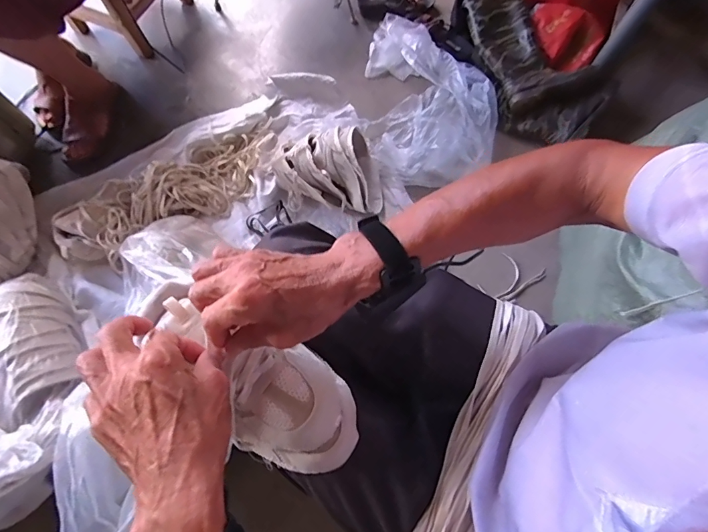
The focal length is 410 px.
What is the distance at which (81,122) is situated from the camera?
3.522ft

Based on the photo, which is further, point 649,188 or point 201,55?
point 201,55

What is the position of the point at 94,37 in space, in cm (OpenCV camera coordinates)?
(-80.9, -71.3, 126.9)

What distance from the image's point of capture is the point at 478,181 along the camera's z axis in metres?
0.336

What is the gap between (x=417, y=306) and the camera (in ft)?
1.393

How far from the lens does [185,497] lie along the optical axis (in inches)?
9.75

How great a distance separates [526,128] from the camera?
3.674 ft

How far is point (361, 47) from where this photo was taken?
128.5 cm

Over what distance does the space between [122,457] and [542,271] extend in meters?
0.962

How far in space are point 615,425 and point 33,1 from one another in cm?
124.0

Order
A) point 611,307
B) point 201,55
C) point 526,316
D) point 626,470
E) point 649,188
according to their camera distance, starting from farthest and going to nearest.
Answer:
1. point 201,55
2. point 611,307
3. point 526,316
4. point 649,188
5. point 626,470

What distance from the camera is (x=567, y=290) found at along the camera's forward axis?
0.818 m

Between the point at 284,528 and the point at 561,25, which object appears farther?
the point at 561,25

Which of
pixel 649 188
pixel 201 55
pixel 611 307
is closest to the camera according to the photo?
pixel 649 188

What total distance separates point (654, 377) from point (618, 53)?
1153 mm

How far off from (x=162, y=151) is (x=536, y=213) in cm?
107.1

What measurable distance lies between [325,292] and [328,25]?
125.7 centimetres

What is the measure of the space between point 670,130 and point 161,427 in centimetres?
95.7

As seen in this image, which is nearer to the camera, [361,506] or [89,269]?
[361,506]

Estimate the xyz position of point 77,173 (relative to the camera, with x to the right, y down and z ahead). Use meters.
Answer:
(-0.734, -0.245, 1.081)

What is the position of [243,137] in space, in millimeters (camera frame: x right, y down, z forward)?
(-294, -342, 1086)

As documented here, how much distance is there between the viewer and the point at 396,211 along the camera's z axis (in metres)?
1.063

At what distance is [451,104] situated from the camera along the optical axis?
3.686 ft
